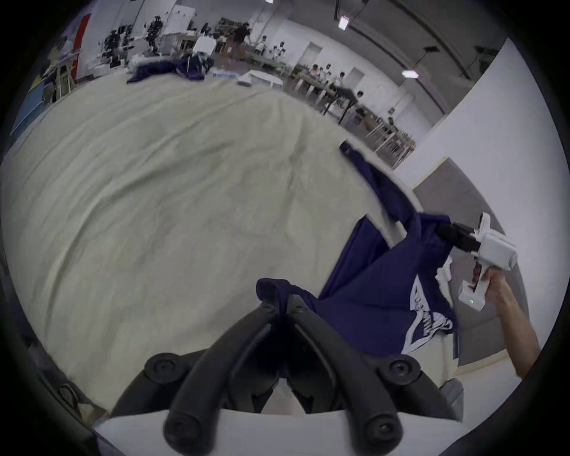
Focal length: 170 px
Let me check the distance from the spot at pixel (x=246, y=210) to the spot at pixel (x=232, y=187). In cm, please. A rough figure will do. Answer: Looks like 4 cm.
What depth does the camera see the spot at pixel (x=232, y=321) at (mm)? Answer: The depth is 143 mm.
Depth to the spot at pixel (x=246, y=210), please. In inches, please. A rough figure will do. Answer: 8 in.
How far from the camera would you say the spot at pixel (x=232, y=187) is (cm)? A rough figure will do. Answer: 22 cm.
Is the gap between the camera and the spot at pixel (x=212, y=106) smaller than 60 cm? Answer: yes
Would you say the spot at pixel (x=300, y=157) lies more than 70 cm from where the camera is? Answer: no
